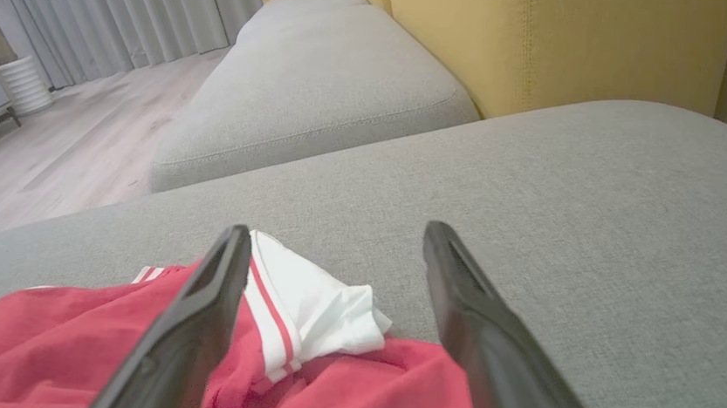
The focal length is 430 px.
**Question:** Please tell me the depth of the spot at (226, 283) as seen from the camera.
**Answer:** Roughly 0.088 meters from the viewpoint.

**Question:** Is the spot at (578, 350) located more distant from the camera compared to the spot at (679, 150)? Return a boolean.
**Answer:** False

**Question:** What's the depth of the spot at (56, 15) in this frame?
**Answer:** Around 3.312 meters.

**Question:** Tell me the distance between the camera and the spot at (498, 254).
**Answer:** Its depth is about 0.287 meters.

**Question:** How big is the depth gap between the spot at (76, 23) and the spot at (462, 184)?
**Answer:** 3.001 meters, approximately.

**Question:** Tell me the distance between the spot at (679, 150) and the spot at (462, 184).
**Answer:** ~0.183 meters

